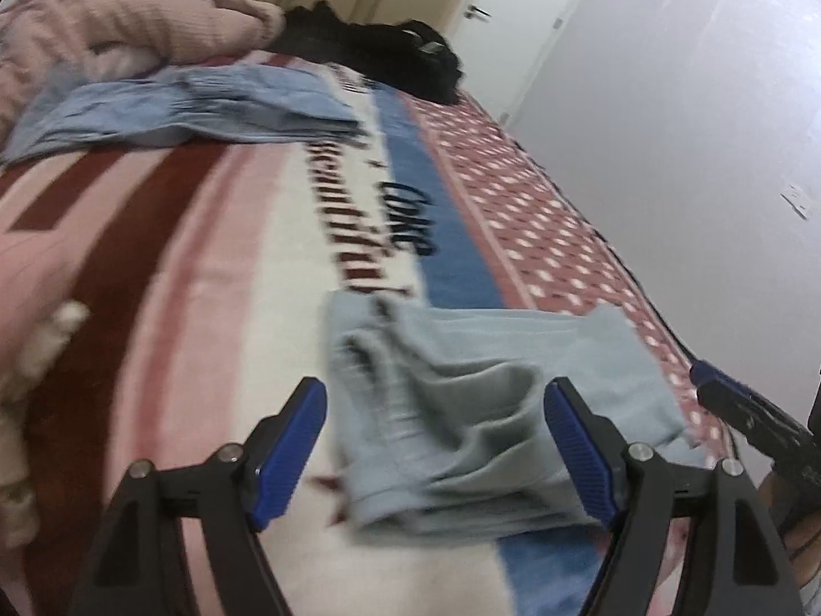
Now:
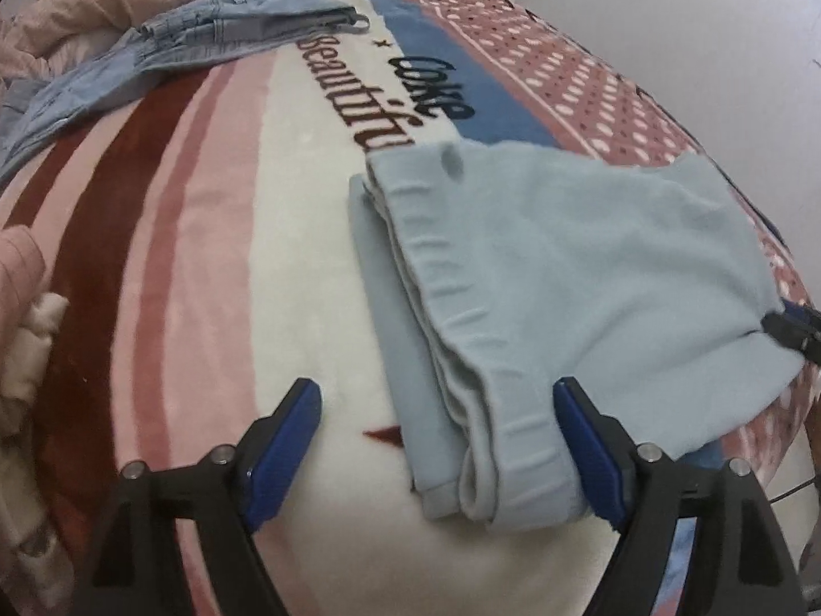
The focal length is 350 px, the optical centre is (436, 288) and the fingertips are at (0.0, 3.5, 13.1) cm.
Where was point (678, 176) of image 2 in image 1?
[595, 324]
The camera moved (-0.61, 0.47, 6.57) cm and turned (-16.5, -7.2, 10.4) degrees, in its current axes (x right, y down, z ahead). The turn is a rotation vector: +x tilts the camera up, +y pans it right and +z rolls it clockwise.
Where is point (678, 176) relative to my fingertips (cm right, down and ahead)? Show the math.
Same point in image 1: (595, 324)
Lens distortion: too large to triangulate
Depth ≈ 21.8 cm
Right of the camera ≈ 19.2 cm
Down from the camera ≈ -8.9 cm
From the fingertips = (right, down, depth) − fingertips = (19.2, -8.9, 21.8) − (0.0, 3.5, 13.1) = (19.2, -12.4, 8.7) cm
If I closed now, would that point be between the fingertips? no
